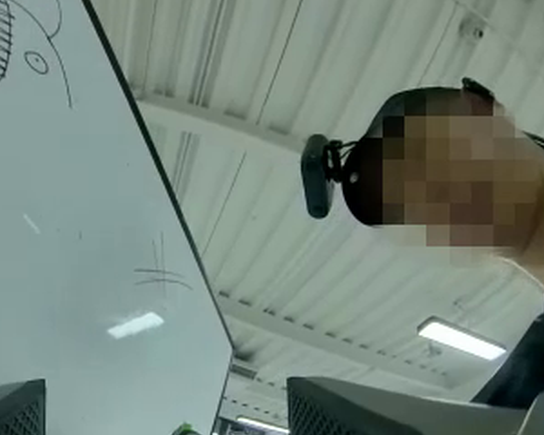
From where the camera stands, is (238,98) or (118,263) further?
(238,98)

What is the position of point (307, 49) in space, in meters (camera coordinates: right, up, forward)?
(0.221, 0.858, 1.383)

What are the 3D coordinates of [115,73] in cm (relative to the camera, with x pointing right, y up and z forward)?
(-25.1, 26.2, 39.9)

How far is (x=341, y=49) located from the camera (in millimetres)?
1381

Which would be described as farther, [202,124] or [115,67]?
[202,124]

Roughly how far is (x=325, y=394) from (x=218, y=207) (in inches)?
78.89

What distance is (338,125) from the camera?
5.344 feet

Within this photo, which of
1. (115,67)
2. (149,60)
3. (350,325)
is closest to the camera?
(115,67)

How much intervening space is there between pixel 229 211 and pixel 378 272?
1.31m

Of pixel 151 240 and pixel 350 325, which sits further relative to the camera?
pixel 350 325

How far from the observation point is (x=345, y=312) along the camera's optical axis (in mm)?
2680

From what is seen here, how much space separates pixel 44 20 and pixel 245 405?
5518mm

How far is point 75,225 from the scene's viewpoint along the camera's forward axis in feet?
0.95

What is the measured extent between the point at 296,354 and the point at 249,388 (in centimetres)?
135.2

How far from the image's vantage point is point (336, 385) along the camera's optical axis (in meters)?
0.07

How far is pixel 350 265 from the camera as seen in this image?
2.29m

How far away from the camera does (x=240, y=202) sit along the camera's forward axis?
1.99 meters

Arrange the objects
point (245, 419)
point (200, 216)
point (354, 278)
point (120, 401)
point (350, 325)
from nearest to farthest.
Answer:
point (120, 401)
point (200, 216)
point (354, 278)
point (350, 325)
point (245, 419)

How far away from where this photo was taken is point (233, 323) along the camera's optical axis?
2.80 meters

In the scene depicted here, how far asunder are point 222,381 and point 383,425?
36.58 inches

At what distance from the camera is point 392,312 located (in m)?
2.61

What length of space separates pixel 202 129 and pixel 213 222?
0.82 meters

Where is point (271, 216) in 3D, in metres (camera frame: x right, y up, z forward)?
(-0.005, 0.007, 2.047)
